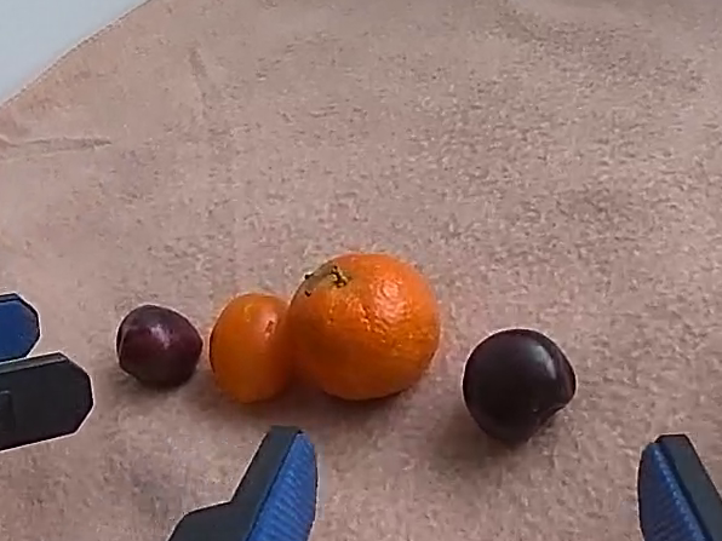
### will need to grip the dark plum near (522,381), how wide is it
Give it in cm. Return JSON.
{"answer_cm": 2.5}

